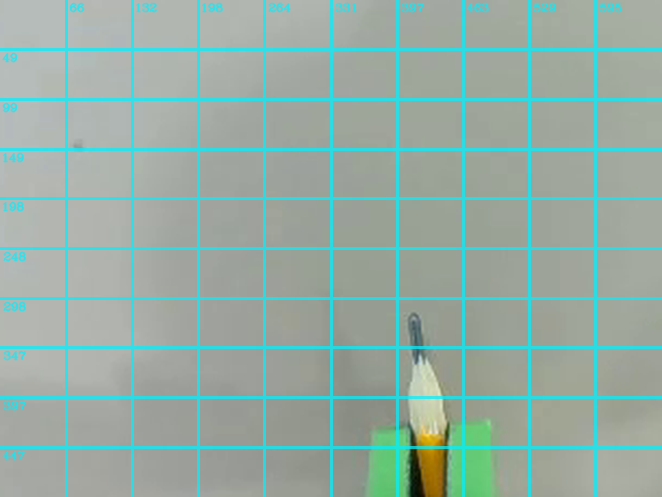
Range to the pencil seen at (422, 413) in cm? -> 14.6
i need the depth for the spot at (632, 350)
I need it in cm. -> 16.0
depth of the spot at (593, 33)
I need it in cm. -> 13.8
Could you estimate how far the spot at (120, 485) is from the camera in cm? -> 18.2
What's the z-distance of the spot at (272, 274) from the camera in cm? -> 16.0
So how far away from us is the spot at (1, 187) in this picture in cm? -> 15.8
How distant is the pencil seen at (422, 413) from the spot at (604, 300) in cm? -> 4.6
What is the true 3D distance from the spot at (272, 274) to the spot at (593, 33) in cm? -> 7.9
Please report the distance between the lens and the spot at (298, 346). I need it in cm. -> 16.5
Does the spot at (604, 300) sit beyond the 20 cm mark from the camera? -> no
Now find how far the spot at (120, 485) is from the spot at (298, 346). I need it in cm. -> 6.1
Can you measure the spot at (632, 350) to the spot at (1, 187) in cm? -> 14.0
